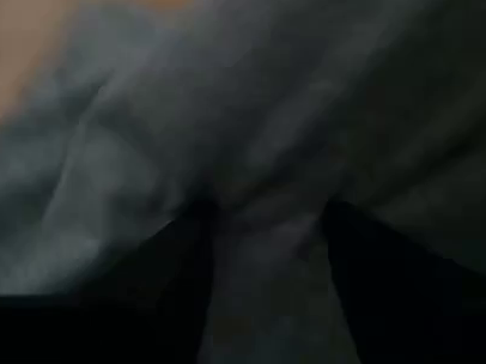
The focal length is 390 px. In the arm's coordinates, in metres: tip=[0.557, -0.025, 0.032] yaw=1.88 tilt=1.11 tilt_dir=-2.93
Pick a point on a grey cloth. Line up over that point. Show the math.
Grey cloth: at (382, 68)
Spot straight below the gripper: (266, 229)
Error right in the picture ≈ 0.028 m
Error up in the picture ≈ 0.036 m
Picture right, in the arm's axes = (cos(yaw), sin(yaw)) = (cos(1.88), sin(1.88)) = (-0.304, 0.953)
Picture up, in the arm's axes = (-sin(yaw), cos(yaw)) = (-0.953, -0.304)
Move = error right × picture right + error up × picture up = 0.028 × (-0.304, 0.953) + 0.036 × (-0.953, -0.304) = (-0.043, 0.016) m
New position = tip + move = (0.557, -0.025) + (-0.043, 0.016) = (0.514, -0.009) m
Length of the move = √((-0.043)² + 0.016²) = 0.046 m
Lined up to begin with (within 0.02 m)? 0.046 ≥ 0.02, so no
